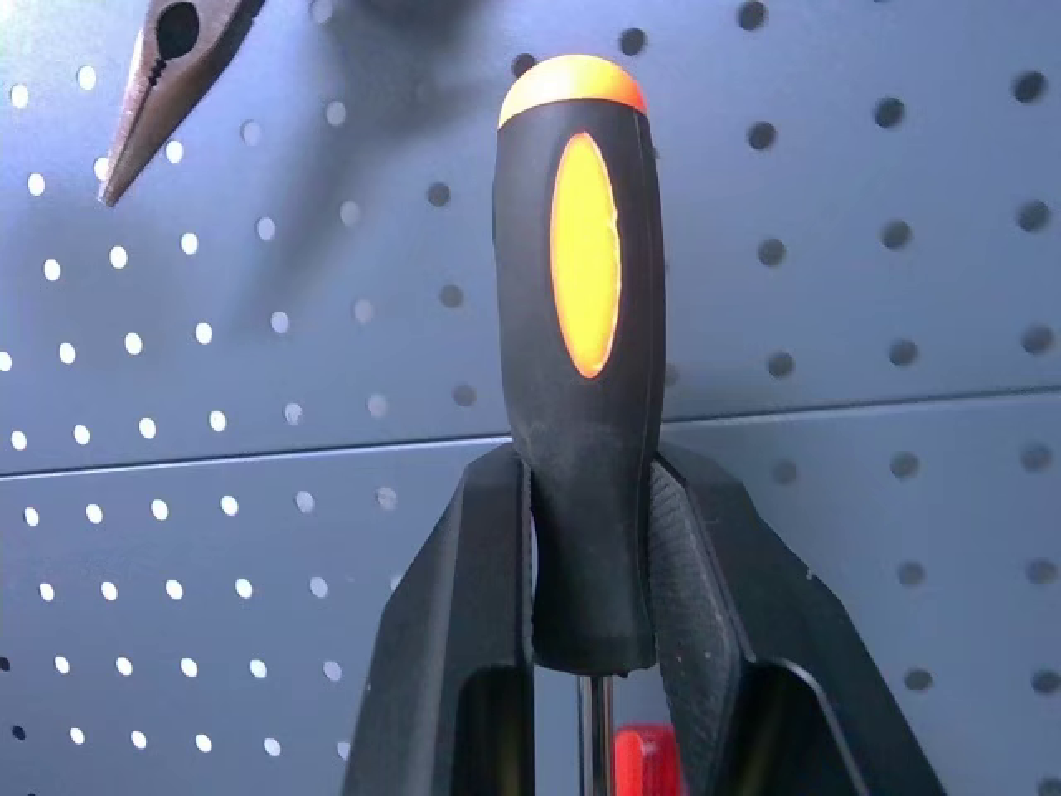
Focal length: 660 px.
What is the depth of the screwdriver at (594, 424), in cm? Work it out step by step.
True size: about 1.9 cm
Endpoints: (513, 429), (659, 421)
Apparent size = sqrt((659 - 513)^2 + (429 - 421)^2) = 146 px
Depth = focal length * true size / apparent size = 660 * 1.9 / 146 = 8.6 cm
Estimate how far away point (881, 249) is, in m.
0.142
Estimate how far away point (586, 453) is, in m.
0.084
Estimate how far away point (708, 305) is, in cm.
15.3
